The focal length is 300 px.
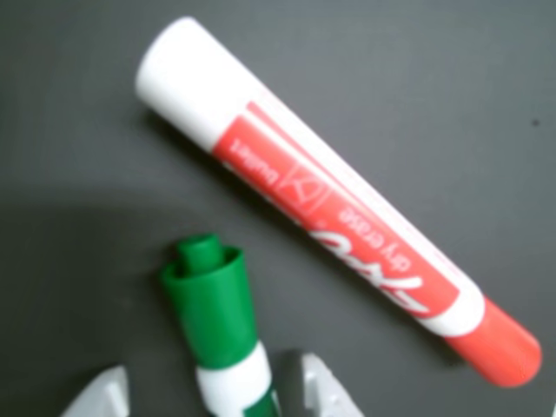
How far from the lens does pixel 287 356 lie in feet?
0.331

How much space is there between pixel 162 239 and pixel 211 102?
44 millimetres

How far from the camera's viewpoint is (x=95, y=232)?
8.5 centimetres

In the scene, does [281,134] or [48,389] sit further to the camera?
[48,389]

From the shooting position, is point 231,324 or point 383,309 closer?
point 231,324

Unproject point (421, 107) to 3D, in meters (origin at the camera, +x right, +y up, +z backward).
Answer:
(0.044, 0.032, -0.091)

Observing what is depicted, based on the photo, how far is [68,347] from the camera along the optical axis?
3.55 inches

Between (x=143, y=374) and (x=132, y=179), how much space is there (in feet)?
0.202

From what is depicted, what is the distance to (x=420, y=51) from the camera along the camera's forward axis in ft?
0.289

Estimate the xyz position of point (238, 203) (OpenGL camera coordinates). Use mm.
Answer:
(-11, 3, -88)

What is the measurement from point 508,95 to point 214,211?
0.097 meters

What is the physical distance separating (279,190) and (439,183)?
0.192ft

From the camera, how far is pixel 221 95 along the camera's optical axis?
6.2cm

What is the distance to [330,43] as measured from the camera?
84 millimetres

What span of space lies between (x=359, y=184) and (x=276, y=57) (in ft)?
0.138

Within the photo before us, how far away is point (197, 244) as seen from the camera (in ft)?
0.235

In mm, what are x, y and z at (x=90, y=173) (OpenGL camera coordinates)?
(-50, 11, -81)

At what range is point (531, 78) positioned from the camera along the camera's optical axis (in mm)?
93

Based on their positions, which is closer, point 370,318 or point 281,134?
point 281,134

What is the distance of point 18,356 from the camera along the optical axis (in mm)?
89

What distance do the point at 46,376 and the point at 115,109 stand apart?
3.26 inches
